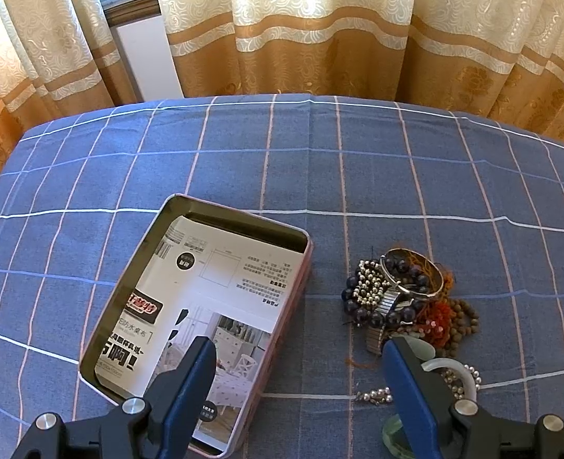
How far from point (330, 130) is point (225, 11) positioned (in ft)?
1.677

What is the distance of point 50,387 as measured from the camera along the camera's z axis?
245 millimetres

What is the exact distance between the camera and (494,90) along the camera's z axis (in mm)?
621

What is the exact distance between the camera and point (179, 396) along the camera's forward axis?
0.253 feet

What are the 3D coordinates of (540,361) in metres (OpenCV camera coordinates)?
(0.268, 0.130, 0.230)

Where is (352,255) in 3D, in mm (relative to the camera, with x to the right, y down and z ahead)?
(70, 25, 310)

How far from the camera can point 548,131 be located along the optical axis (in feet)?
2.480

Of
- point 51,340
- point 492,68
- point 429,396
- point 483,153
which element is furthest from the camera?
point 492,68

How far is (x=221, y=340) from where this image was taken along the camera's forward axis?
10.70 inches

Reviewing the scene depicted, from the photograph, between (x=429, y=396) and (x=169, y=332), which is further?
(x=169, y=332)

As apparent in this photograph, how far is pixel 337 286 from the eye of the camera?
0.965 feet

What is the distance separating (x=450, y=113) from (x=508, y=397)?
1.290 ft

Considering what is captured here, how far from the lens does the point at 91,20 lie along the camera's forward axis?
0.564 m

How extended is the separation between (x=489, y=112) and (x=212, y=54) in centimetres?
73.3

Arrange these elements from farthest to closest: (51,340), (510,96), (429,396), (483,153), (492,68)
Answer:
(510,96) > (492,68) > (483,153) > (51,340) > (429,396)

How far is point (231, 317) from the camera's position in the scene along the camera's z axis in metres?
0.283

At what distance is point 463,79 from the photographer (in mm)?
654

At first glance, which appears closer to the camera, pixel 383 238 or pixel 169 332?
pixel 169 332

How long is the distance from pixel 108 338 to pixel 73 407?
0.090 m

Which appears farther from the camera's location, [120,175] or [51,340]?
[120,175]

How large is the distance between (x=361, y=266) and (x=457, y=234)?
127 millimetres

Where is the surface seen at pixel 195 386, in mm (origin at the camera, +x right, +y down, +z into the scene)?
(-27, 48, 88)

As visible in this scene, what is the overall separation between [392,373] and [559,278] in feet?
1.135
